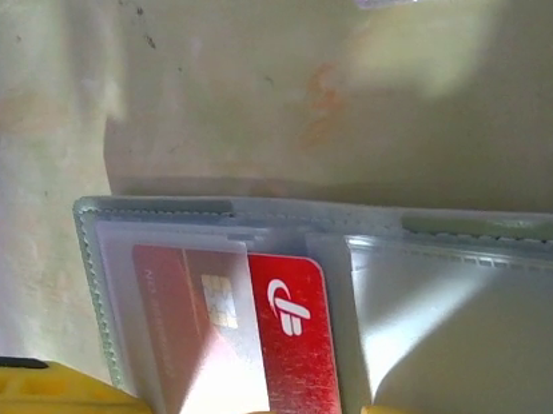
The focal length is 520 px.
[request] Camera distance of the spot at pixel 506,407?
[reply] Roughly 75 millimeters.
[request] Estimate how far from the lens the spot at pixel 27,98 is.
[reply] Roughly 168 millimeters.
[request] Of the spot at pixel 72,100 and the spot at pixel 183,217, is the latter farther from the camera?
[reply] Nope.
[request] How far back from the spot at pixel 373,267 is the spot at pixel 189,311 along the optical axis?
[reply] Roughly 28 millimeters.
[request] Please tell me the depth of the spot at pixel 363,11 as seen from the camera.
[reply] Roughly 82 millimeters.
[request] Estimate the distance that separates the spot at pixel 72,100 and the spot at pixel 373,267.
[reply] Roughly 105 millimeters.
[request] I'd like to know the distance between the spot at pixel 27,98 and the spot at pixel 363,11.
[reply] Roughly 125 millimeters.
